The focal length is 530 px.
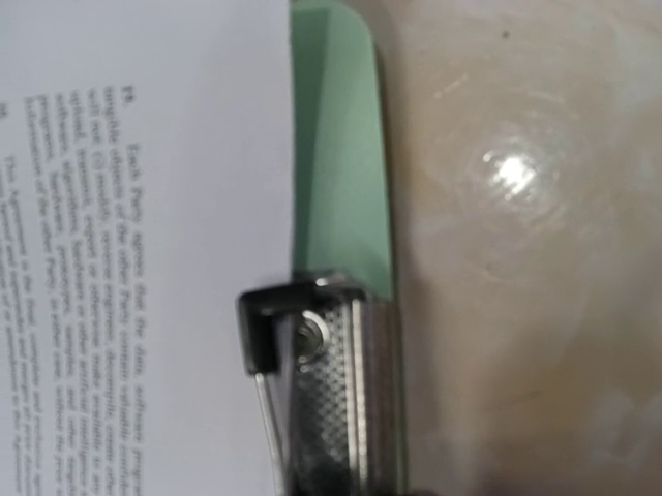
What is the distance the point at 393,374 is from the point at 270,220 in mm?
40

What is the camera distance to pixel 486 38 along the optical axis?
10.4cm

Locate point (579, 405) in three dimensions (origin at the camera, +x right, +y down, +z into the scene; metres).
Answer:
(0.048, 0.030, 0.091)

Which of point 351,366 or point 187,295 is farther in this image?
point 187,295

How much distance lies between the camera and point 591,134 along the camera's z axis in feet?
0.311

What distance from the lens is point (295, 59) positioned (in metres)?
0.111

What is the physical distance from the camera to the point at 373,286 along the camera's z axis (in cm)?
10.5

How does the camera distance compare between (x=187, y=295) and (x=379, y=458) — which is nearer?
(x=379, y=458)

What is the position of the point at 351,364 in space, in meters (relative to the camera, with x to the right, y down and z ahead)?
(0.004, 0.020, 0.089)

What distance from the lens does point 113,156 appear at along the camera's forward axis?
114 millimetres

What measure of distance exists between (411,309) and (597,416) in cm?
4.2

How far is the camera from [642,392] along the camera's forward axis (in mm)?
87

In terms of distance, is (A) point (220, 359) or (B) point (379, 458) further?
(A) point (220, 359)

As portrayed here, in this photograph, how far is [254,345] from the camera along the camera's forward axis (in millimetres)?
95

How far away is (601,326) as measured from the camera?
9.1 cm

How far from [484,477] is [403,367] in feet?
0.090

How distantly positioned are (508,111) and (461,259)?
3.2 centimetres

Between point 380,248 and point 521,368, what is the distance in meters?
0.036

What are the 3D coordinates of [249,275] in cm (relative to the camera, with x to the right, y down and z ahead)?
(-1.6, 0.6, 11.1)

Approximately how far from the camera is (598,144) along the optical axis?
0.094m

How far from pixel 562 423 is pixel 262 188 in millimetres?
76
